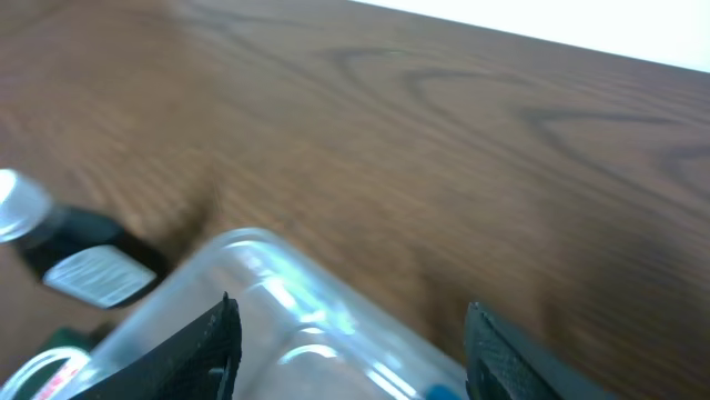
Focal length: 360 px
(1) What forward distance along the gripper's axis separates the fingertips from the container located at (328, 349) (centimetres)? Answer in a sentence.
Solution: Looking down the gripper's axis, the fingertips are behind the container located at (328, 349) by 8.2 cm.
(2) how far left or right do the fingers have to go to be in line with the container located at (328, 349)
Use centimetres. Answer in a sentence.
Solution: The lateral shift required before the jaws line up with the container located at (328, 349) is 1.4 cm to the left.
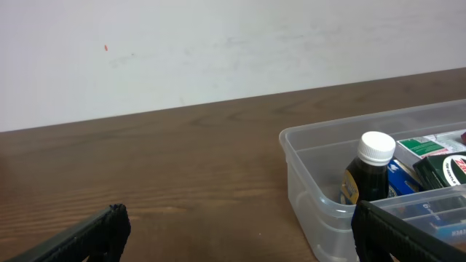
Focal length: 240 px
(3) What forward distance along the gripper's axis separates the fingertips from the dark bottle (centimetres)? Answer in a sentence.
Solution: Looking down the gripper's axis, the fingertips are behind the dark bottle by 11.2 cm.
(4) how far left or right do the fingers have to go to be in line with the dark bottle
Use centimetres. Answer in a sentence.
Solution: The lateral shift required before the jaws line up with the dark bottle is 12.7 cm to the right.
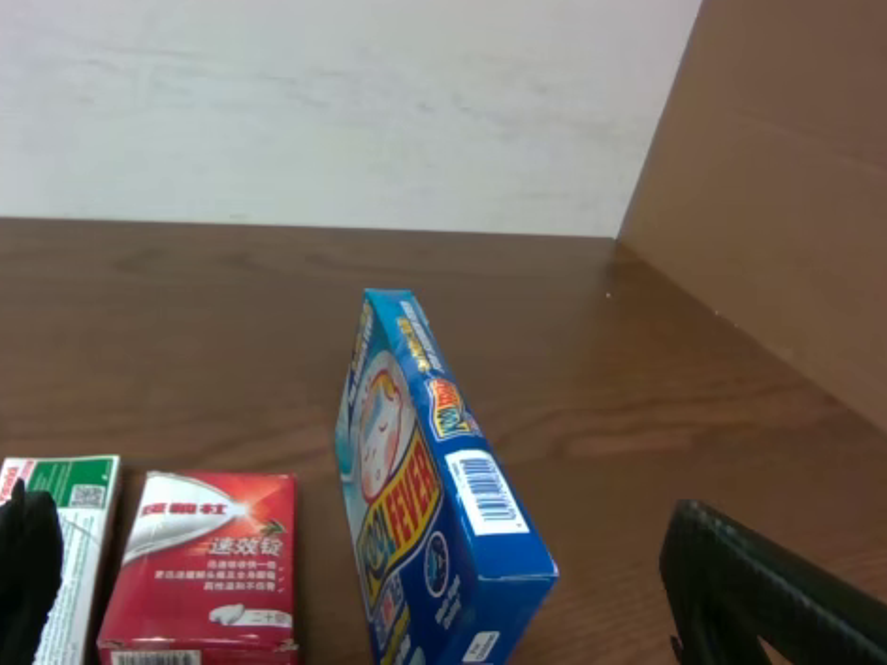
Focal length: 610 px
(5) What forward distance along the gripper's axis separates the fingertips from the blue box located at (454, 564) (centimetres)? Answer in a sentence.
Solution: Looking down the gripper's axis, the fingertips are behind the blue box by 7.0 cm.
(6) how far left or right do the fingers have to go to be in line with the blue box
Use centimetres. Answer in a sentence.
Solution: The lateral shift required before the jaws line up with the blue box is 2.9 cm to the right.
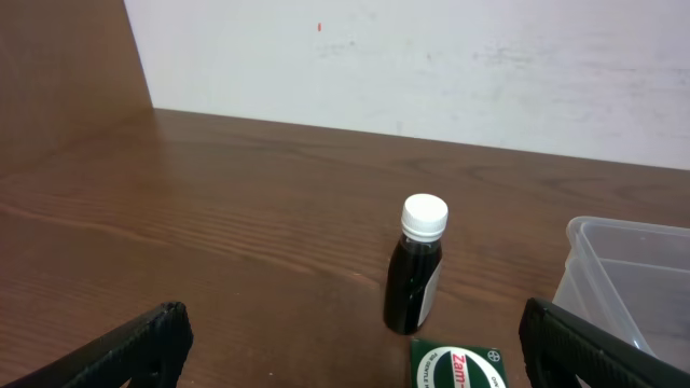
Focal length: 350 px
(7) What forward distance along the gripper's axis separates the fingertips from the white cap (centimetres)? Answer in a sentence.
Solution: Looking down the gripper's axis, the fingertips are behind the white cap by 13.1 cm.
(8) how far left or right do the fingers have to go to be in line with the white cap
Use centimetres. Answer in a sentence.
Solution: The lateral shift required before the jaws line up with the white cap is 5.1 cm to the right.
